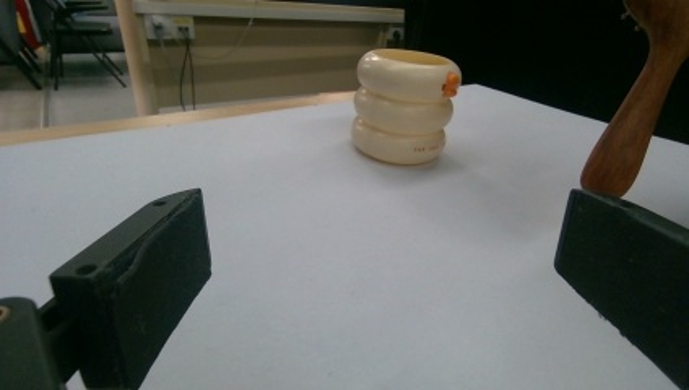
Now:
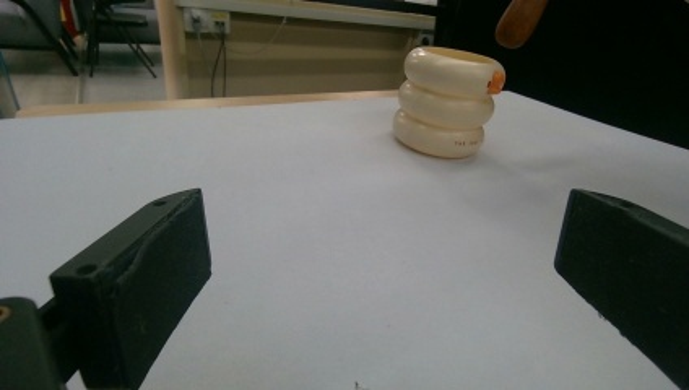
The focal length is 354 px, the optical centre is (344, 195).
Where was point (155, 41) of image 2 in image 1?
[121, 49]
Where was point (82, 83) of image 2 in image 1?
[46, 97]
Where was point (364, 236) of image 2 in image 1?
[314, 264]
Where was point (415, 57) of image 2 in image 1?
[367, 62]
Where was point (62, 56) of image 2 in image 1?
[23, 70]
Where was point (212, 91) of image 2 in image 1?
[181, 99]
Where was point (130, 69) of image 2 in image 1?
[98, 79]
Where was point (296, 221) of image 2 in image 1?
[241, 253]
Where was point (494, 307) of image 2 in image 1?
[449, 336]
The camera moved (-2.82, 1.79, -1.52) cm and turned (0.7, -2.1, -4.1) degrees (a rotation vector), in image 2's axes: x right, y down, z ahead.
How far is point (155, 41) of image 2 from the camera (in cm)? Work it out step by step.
Same point in image 1: (121, 49)
Lens distortion: small
Without the rotation = (121, 49) rotated by (-0.7, 2.1, 4.1) degrees = (150, 42)
Parallax in x = 150 - 155 = -5 px, too small to triangulate
Depth by eye ≈ 294.6 cm
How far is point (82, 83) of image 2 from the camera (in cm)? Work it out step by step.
Same point in image 1: (46, 97)
Lens distortion: small
Without the rotation = (46, 97) rotated by (-0.7, 2.1, 4.1) degrees = (76, 85)
Parallax in x = 76 - 82 = -6 px, too small to triangulate
Depth by eye ≈ 254.6 cm
